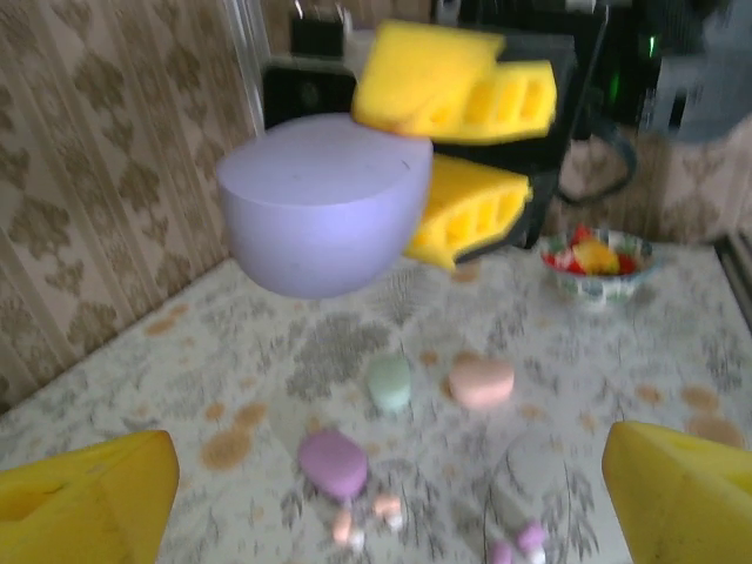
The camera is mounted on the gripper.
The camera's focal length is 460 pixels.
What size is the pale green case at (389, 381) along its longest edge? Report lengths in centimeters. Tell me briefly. Best guess, 5.7 centimetres.
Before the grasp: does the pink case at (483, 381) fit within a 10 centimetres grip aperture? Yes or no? Yes
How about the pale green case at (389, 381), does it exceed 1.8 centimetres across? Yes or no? Yes
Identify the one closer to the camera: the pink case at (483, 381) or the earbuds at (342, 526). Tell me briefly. The earbuds, by the look of it.
